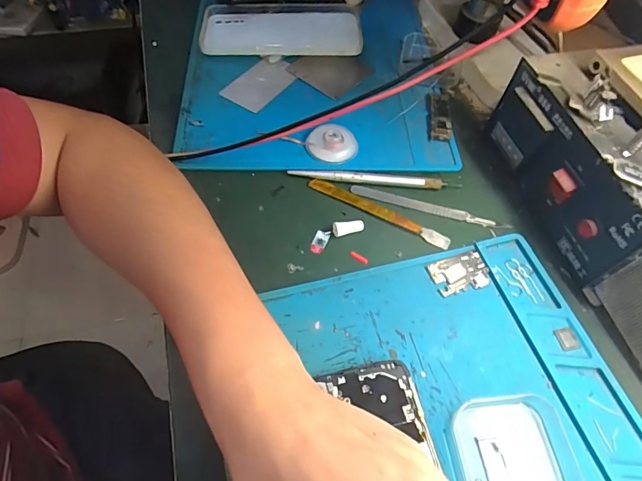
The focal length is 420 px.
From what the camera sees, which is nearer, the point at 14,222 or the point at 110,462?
the point at 110,462

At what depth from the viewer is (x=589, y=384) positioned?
27.0 cm

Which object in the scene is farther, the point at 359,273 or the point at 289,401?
the point at 359,273

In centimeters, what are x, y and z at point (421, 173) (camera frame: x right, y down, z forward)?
(8.7, -5.8, 36.1)

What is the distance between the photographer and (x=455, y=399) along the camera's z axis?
26.2 centimetres

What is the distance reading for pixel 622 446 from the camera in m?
0.25

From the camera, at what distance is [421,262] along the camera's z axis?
313mm

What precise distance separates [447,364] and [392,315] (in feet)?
0.15

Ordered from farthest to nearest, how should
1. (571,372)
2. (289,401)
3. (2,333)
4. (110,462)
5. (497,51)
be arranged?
(2,333)
(497,51)
(110,462)
(571,372)
(289,401)

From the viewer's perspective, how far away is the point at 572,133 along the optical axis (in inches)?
11.15

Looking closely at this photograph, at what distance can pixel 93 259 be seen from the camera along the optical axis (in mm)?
1135

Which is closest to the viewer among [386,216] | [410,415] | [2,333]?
[410,415]

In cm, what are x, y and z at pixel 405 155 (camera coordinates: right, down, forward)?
(7.4, -7.4, 36.6)

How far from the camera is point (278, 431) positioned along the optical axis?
179 millimetres

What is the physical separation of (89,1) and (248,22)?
1.991ft

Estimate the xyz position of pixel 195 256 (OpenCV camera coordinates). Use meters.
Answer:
(-0.070, 0.009, 0.235)

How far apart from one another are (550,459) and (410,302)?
0.398 feet

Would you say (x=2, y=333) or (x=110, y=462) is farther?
(x=2, y=333)

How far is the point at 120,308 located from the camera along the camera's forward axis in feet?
3.69

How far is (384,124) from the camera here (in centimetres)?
38.1

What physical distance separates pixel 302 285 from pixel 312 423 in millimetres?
121

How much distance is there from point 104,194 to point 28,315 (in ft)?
3.45

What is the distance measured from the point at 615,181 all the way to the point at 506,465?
7.12 inches
